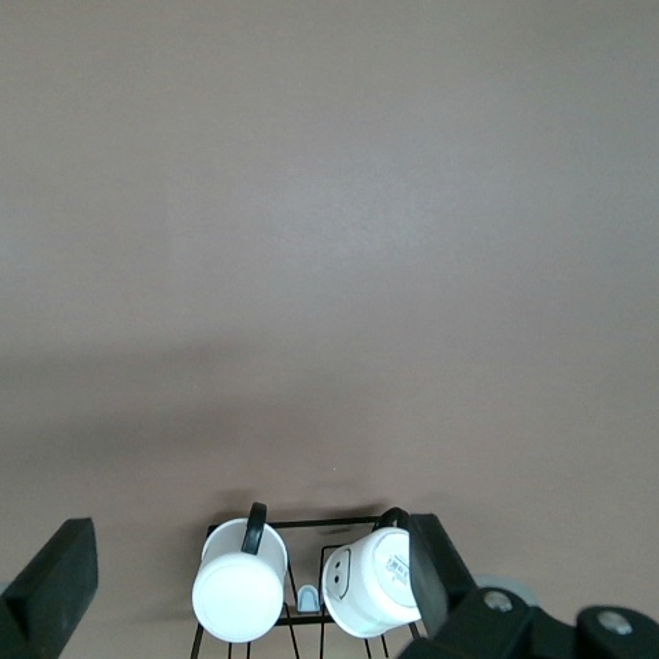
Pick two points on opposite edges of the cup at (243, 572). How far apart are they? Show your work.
Physical size ≈ 8.1 cm
Opposite edges: (200, 567), (284, 577)
Size in pixels = √((284 - 200)² + (577 - 567)²) = 85 px
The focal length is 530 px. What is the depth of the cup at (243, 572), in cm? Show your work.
Distance = focal length × physical size / size in pixels = 530 × 8.1 / 85 = 50.5 cm
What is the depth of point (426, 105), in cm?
59.2
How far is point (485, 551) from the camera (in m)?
0.657
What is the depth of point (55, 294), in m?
0.614
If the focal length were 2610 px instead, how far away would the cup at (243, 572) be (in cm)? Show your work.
Distance = focal length × physical size / size in pixels = 2610 × 8.1 / 85 = 248.7 cm
